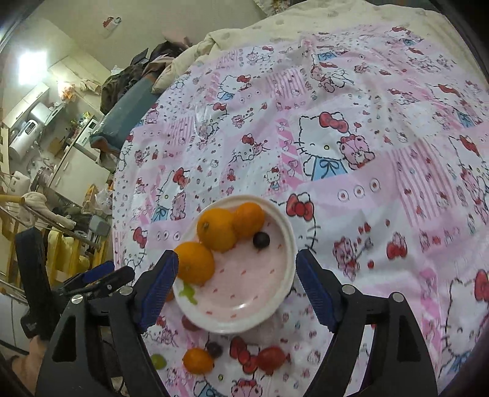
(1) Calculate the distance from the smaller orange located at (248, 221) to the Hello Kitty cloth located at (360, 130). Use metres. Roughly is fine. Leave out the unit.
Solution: 0.22
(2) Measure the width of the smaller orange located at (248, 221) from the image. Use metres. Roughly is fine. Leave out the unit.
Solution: 0.04
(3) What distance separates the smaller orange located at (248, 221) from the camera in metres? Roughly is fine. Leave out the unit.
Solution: 0.24
